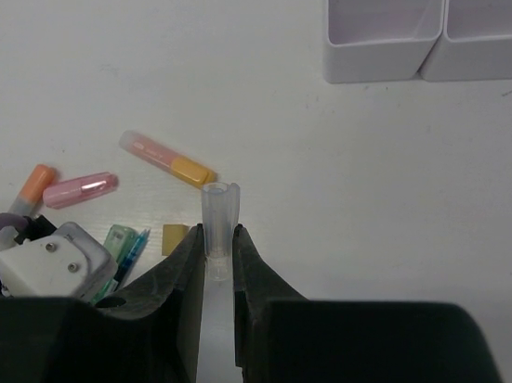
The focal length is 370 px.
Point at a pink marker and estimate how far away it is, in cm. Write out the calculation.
Position in the image: (69, 192)
Opposite edges: (43, 200), (116, 177)
Size in the image = √((116 - 43)² + (200 - 177)²) = 77 px
Physical size ≈ 8.6 cm
Distance = focal length · physical size / size in the image = 370 · 8.6 / 77 = 41.3 cm
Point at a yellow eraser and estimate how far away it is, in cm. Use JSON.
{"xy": [174, 233], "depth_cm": 37.3}
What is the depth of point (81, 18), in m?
0.471
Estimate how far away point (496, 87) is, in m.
0.352
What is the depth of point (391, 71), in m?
0.356
